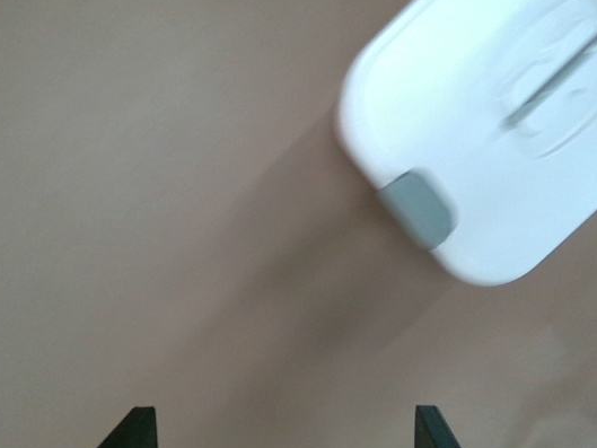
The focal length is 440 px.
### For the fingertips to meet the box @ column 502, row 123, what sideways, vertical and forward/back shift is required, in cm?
15.8 right / 14.6 up / 19.1 forward

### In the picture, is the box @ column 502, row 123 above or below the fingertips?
above

